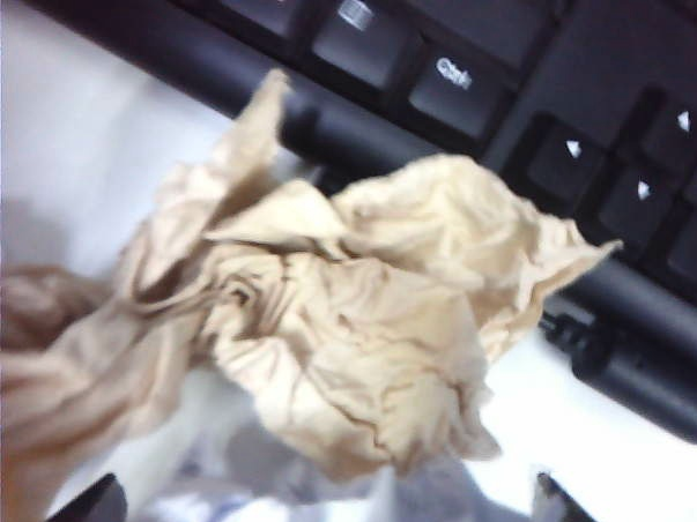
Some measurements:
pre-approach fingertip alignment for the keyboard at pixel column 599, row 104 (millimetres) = right: 58 / up: 52
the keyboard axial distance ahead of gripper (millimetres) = 62
